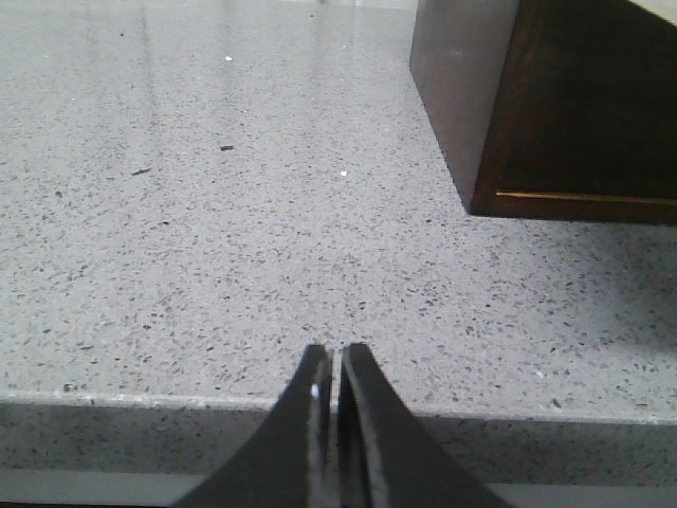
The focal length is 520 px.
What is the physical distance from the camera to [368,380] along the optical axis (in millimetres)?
94

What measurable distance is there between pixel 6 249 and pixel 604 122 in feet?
0.886

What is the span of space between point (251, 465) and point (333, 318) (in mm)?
132

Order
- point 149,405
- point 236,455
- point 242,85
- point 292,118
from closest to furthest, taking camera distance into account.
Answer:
point 236,455 < point 149,405 < point 292,118 < point 242,85

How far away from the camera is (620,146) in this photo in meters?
0.248

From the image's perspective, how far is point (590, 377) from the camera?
185 millimetres

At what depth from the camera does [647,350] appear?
0.645ft

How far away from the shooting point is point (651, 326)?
8.17 inches

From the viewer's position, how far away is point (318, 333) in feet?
0.637

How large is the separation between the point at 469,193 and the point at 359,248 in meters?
0.070

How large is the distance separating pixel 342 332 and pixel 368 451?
0.122 m

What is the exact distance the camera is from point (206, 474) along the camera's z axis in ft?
0.599

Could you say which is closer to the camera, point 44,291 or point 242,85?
point 44,291

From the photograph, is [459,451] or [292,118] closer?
[459,451]

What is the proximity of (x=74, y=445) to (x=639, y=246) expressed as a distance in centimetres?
25.3

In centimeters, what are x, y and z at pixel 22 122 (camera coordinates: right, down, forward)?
(-20.0, -7.0, 33.2)

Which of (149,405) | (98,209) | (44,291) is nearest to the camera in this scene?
(149,405)

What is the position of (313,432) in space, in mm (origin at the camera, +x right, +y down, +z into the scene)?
(-4, 30, 78)

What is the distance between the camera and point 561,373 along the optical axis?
0.185 m

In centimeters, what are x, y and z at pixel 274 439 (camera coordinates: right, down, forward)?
(-0.9, 3.0, 7.6)

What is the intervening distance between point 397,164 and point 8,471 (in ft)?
0.770

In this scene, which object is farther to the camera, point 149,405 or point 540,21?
point 540,21

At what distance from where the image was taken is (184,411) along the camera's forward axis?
16.6cm
